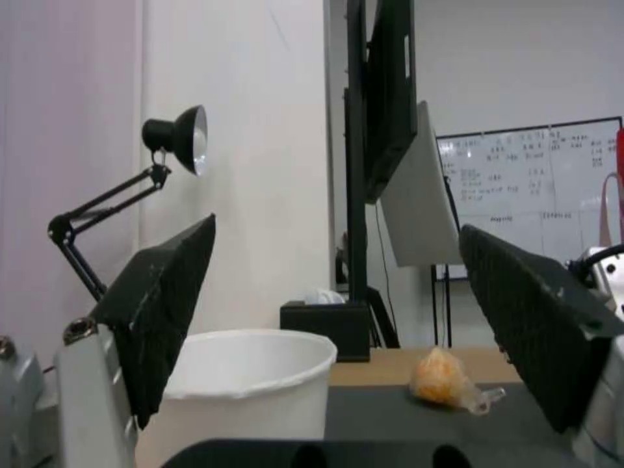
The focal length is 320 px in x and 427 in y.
> What is the distance between the camera and the point at 458,129? A rough figure will do.
2862 millimetres
> What distance separates the point at 519,334 from the point at 535,293? A rough figure will do.
13 millimetres
> How far do you reckon the point at 305,278 is from the point at 458,129? A rough figure will do.
2566 millimetres
> The point at 305,278 is how far from the camera? A rough figure will do.
841 millimetres
> Need depth of the point at 407,247 from the camera. A rough figure will do.
1987 millimetres
